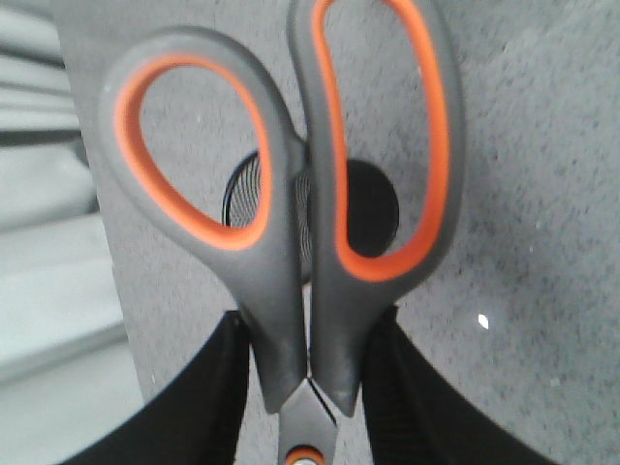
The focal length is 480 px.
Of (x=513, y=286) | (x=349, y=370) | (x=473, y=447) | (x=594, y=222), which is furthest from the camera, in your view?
(x=513, y=286)

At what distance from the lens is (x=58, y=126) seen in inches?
22.94

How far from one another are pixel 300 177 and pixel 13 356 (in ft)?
1.536

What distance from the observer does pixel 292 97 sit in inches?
15.75

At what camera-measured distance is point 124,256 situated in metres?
0.534

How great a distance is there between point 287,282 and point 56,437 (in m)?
0.446

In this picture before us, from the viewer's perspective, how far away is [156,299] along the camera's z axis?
506 mm

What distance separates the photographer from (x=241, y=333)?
101 millimetres

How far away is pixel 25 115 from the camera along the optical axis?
21.52 inches

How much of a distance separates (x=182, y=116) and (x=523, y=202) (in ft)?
1.075

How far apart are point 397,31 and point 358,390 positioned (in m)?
0.308

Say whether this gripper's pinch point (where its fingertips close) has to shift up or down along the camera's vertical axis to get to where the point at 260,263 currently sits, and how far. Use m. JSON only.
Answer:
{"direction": "up", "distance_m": 0.022}

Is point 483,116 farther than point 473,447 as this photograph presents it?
Yes

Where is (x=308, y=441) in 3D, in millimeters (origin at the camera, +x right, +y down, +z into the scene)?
(-1, 57, 121)

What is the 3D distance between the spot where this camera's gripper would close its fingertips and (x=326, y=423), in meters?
0.020

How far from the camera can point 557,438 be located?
0.972ft

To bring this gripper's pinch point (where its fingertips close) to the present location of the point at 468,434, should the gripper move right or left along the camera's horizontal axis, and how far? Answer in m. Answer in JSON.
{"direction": "right", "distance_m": 0.023}

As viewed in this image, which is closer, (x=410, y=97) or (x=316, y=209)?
(x=316, y=209)

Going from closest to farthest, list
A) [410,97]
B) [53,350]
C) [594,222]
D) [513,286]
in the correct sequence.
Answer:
1. [594,222]
2. [513,286]
3. [410,97]
4. [53,350]

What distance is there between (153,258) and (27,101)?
0.792ft

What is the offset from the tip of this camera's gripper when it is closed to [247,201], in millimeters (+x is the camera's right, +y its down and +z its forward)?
(-40, -41, 190)

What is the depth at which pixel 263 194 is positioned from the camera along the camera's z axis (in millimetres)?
104

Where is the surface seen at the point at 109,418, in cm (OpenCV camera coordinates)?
(-20.3, 20.8, 48.8)

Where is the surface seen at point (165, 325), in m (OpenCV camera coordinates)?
(-0.151, 0.116, 0.500)

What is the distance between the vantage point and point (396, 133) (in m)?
0.350

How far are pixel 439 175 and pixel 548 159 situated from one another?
22.1 centimetres

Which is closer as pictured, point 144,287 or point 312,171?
point 312,171
